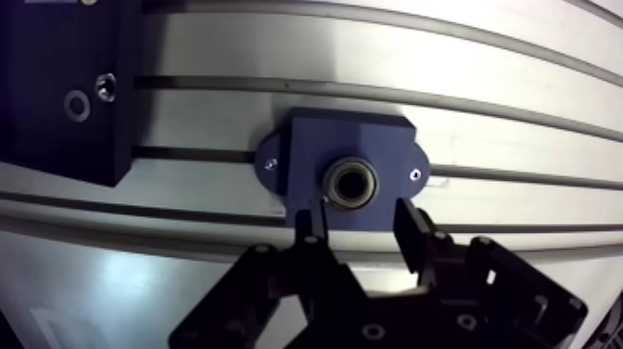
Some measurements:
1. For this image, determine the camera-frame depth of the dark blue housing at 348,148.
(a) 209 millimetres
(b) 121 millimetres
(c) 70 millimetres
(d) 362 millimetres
(a) 209 millimetres
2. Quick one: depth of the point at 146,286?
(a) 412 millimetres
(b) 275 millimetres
(b) 275 millimetres
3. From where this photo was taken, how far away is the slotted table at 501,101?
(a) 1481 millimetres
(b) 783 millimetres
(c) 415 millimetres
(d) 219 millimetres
(d) 219 millimetres
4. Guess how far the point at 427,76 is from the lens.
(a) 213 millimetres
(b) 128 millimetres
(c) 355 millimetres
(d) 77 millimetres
(a) 213 millimetres
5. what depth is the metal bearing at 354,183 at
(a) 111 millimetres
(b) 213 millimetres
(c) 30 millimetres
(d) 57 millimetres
(b) 213 millimetres
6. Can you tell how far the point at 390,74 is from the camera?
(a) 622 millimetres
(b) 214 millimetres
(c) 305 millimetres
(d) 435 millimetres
(b) 214 millimetres
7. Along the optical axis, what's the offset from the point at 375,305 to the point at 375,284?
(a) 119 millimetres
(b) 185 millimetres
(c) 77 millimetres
(b) 185 millimetres
